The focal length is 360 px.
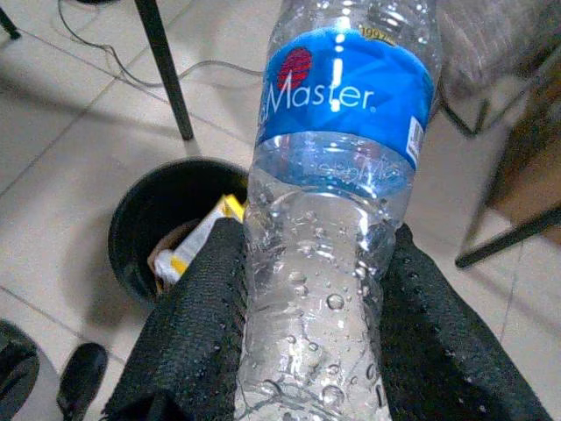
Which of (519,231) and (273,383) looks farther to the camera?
(519,231)

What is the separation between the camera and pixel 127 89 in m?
0.915

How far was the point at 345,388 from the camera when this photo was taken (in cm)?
7.7

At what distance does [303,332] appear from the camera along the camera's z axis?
0.258ft

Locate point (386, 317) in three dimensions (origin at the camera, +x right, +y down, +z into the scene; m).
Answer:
(0.025, 0.025, 0.080)

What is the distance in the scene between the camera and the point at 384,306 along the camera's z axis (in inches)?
3.23

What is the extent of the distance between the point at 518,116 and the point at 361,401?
1116 millimetres

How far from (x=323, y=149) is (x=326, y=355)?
0.046 meters

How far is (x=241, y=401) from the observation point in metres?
0.077

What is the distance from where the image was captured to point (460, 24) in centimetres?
47.5

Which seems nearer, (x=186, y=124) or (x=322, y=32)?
(x=322, y=32)

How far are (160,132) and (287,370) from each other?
875 millimetres

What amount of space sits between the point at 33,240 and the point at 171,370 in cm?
85.6

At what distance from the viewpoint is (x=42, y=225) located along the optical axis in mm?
765

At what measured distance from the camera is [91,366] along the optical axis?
0.621 metres

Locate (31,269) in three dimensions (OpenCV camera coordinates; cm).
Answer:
(-50.0, 12.9, 72.6)

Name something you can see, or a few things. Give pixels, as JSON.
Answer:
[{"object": "clear plastic water bottle", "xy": [338, 202]}]

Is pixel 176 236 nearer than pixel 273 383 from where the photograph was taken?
No
